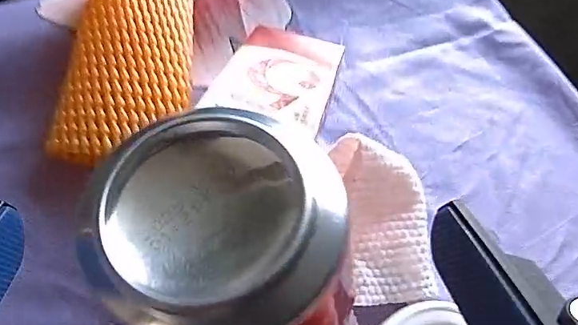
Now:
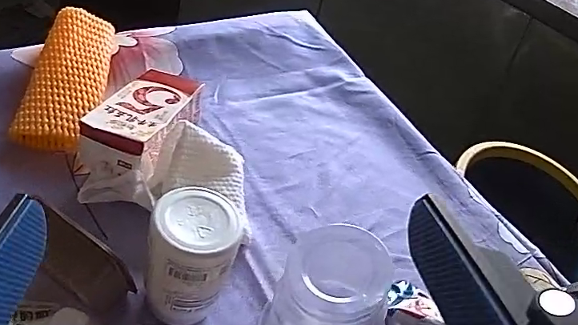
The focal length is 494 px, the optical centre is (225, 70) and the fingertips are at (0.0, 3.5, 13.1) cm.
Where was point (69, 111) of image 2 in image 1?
[140, 107]
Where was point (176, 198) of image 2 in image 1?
out of view
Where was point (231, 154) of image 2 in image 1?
[411, 176]
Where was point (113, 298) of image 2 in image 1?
out of view
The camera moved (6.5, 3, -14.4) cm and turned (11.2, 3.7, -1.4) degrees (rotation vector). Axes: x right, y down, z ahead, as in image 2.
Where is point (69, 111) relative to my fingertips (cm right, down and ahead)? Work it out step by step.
Same point in image 1: (140, 107)
Lens distortion: small
Without the rotation = (140, 107) rotated by (-11.2, -3.7, 1.4) degrees = (101, 205)
Shift in y = 205 - 111 = 94 px
Pixels from centre = 205 - 70 = 135 px
Depth = (focal length * move down - pixels from centre * move ahead) / shift = (494 * 3 - 135 * (-14.4)) / 94 = (1482 - (-1944)) / 94 = 3426 / 94 = 36.4 cm
Right of the camera ~ -12.0 cm
Down from the camera ~ 3.1 cm
From the fingertips = (right, down, depth) - fingertips = (-12.0, 3.1, 36.4) - (0.0, 3.5, 13.1) = (-12.0, -0.4, 23.3) cm
Would closing now pinch that exact spot? no
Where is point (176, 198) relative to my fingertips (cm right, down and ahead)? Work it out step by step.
Same point in image 1: out of view, so can't triangulate
Depth by eye ~ 24.5 cm
Right of the camera ~ -2.5 cm
Down from the camera ~ 6.5 cm
From the fingertips = (right, down, depth) - fingertips = (-2.5, 6.5, 24.5) - (0.0, 3.5, 13.1) = (-2.5, 3.0, 11.4) cm
Would closing now pinch that exact spot? no
